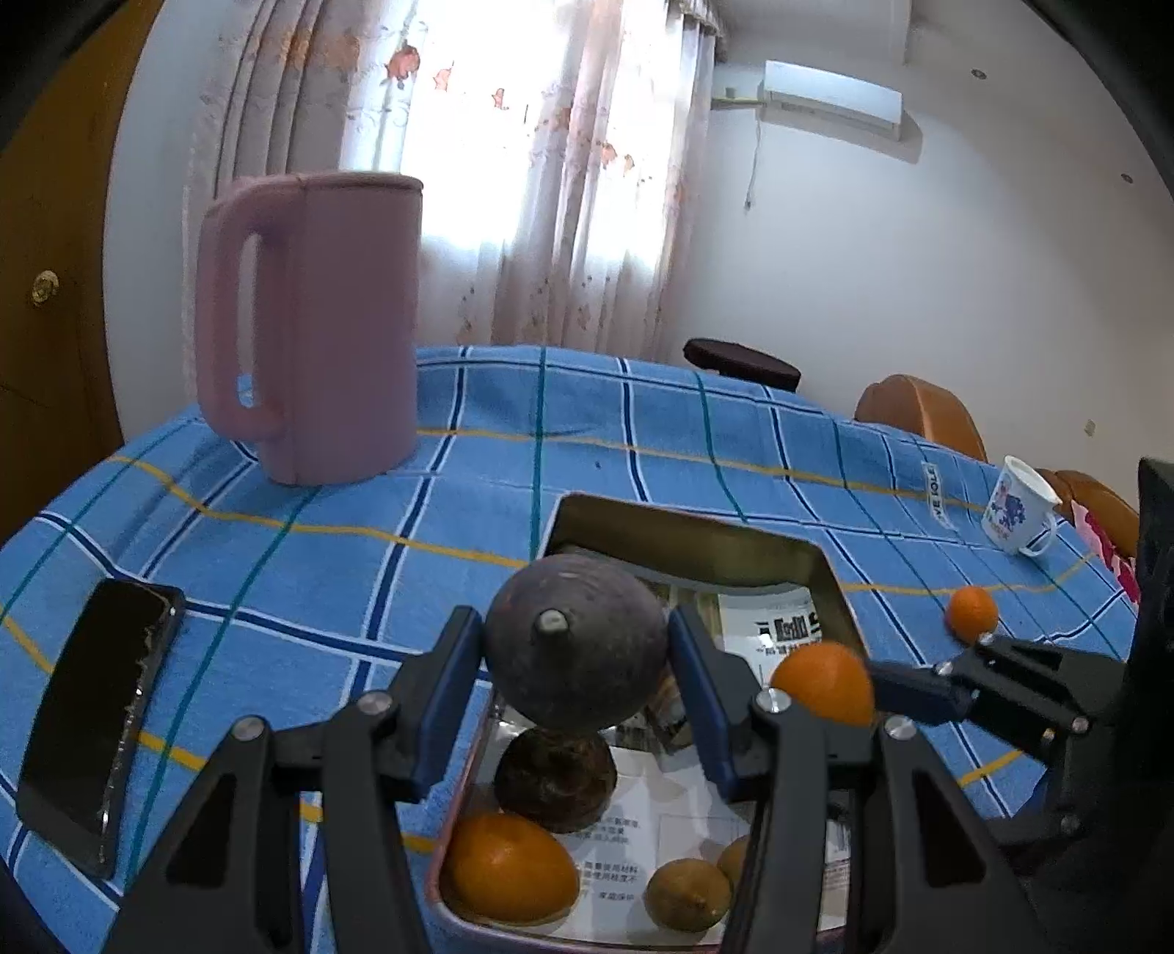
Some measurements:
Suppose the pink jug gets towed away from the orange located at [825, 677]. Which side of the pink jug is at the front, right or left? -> Left.
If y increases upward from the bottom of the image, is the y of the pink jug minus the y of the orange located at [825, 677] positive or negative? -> Positive.
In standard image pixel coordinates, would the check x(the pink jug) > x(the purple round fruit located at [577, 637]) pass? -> No.
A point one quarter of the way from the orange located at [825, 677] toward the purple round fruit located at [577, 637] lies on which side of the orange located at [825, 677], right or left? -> Left.
